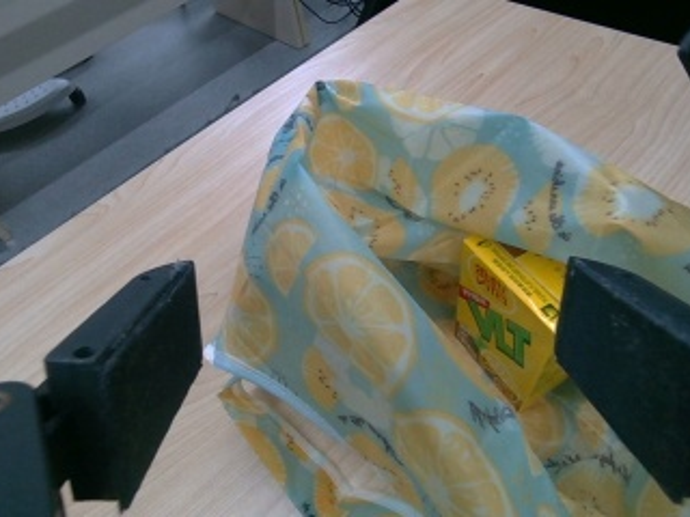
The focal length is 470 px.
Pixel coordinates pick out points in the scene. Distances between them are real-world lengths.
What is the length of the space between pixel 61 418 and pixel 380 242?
0.635ft

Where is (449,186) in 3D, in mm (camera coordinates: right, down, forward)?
(51, -35, 231)

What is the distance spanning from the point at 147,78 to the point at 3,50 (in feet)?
2.077

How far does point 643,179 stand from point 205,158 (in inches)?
15.39

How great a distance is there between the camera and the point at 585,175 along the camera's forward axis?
0.184 meters

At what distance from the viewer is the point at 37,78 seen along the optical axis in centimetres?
118.9

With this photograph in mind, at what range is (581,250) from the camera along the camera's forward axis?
0.605ft

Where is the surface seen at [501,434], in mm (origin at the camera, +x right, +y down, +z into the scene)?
(51, 58, 155)

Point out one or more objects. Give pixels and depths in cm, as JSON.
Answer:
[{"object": "yellow carton", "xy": [507, 317], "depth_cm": 23.4}]

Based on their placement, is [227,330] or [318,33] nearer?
[227,330]

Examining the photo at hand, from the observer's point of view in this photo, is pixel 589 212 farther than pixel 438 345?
Yes

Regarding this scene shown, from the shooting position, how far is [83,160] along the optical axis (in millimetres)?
1483

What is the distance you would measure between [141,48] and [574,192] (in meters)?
2.074

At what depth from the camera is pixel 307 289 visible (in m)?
0.163

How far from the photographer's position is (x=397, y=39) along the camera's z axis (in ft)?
1.789

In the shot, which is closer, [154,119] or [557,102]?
[557,102]

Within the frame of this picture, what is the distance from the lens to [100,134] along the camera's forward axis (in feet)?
5.086

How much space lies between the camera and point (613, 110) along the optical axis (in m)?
0.426
